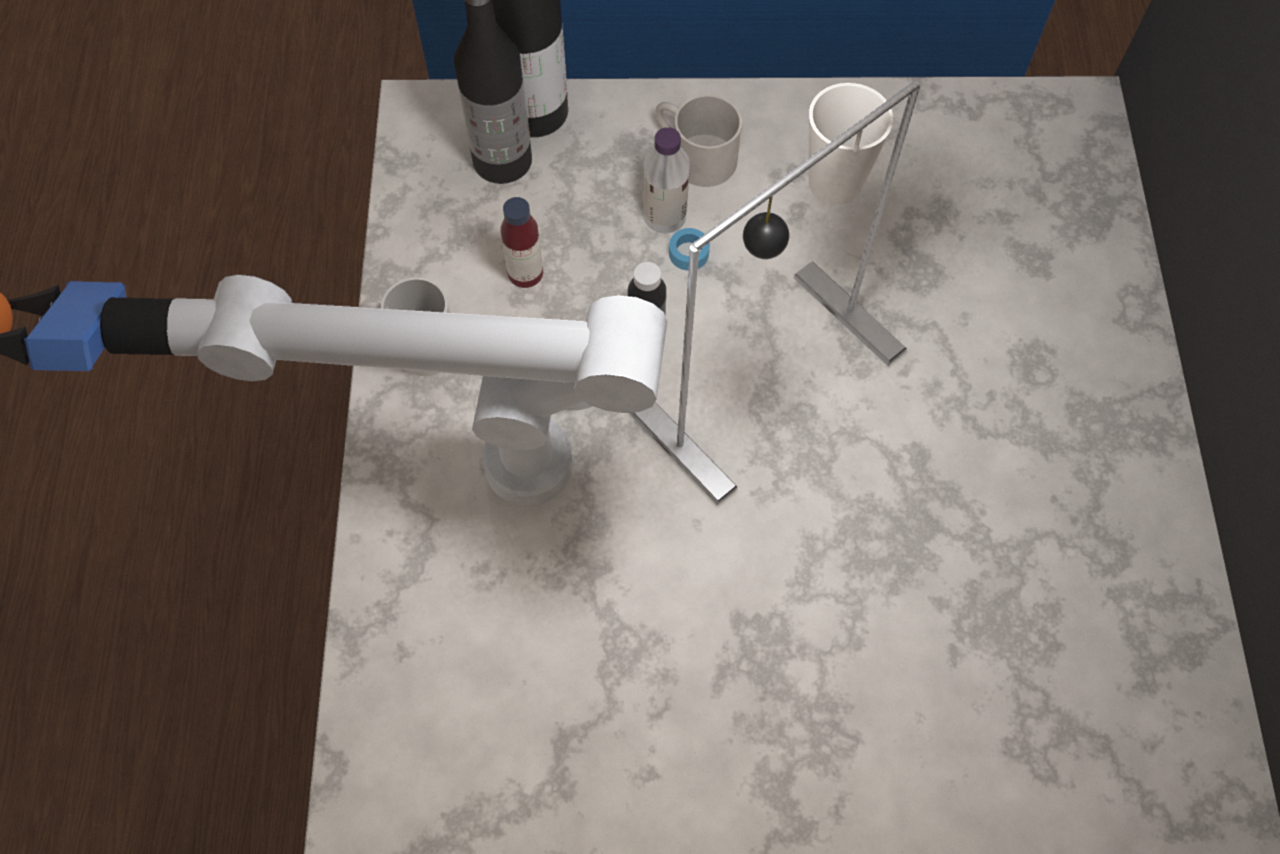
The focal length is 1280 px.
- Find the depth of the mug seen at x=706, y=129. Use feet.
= 5.3
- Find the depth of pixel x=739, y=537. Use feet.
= 4.6
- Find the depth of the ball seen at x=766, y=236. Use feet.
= 3.8
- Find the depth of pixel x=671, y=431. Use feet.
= 4.7
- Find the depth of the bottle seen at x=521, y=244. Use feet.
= 4.8
